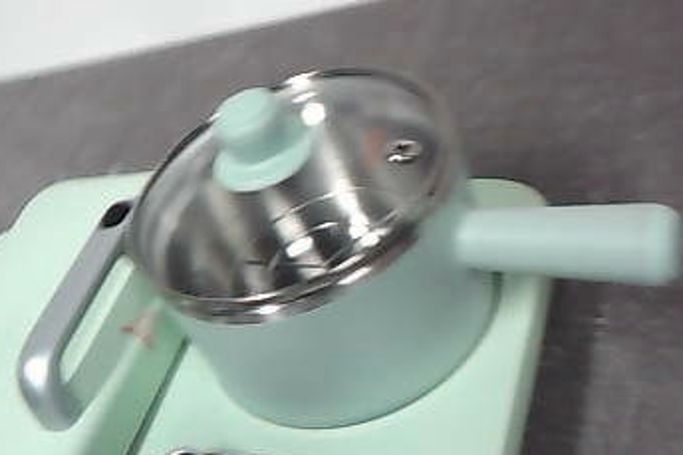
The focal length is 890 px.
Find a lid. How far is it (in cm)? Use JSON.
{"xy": [300, 191], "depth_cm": 39.7}
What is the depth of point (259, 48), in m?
0.82
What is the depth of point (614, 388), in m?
0.43
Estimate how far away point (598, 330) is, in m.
0.46
